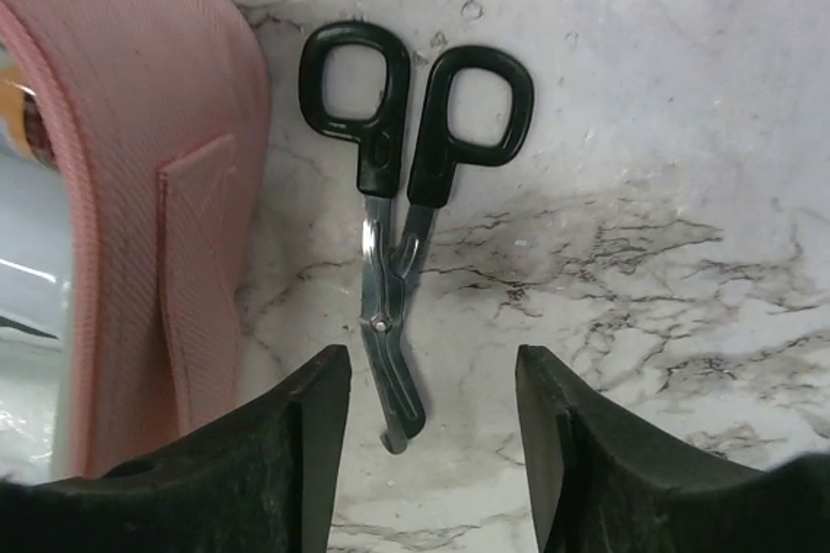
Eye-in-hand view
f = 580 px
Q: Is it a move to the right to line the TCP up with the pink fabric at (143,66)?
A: Nope.
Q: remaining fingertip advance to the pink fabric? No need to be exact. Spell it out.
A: Two centimetres.
